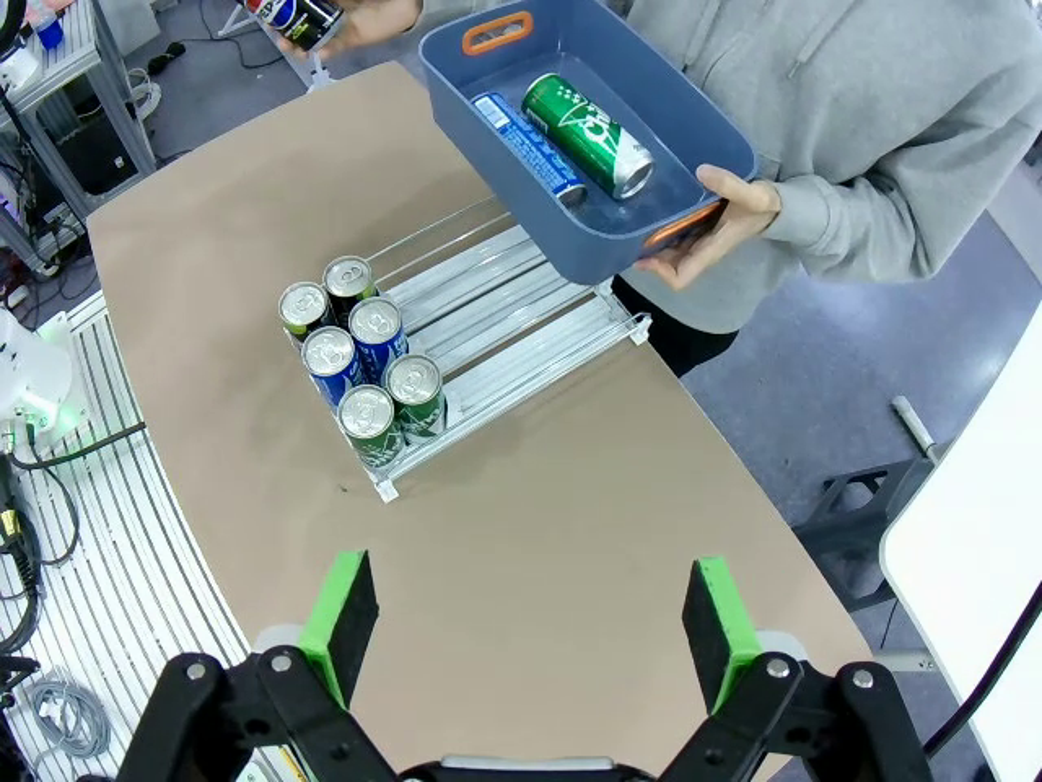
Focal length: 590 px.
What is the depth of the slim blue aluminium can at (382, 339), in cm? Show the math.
Real size ≈ 4.7 cm
Edge pixels: (357, 346), (404, 334)
Size in the image = √((404 - 357)² + (346 - 334)²) = 49 px
Depth = focal length × real size / size in the image = 590 × 4.7 / 49 = 56.6 cm
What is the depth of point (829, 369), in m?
1.80
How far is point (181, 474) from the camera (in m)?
0.62
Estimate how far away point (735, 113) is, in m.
0.50
